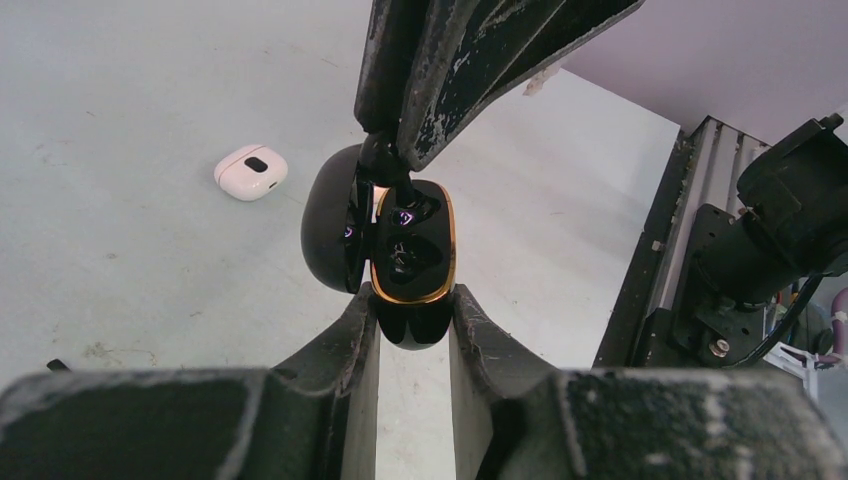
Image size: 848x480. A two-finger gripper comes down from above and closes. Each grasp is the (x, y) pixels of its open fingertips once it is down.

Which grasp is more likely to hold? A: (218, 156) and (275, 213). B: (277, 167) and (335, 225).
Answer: A

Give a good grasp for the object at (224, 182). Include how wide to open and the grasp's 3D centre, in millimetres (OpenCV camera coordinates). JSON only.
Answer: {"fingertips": [[212, 159], [301, 193]], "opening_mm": 83, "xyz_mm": [-143, -54, 359]}

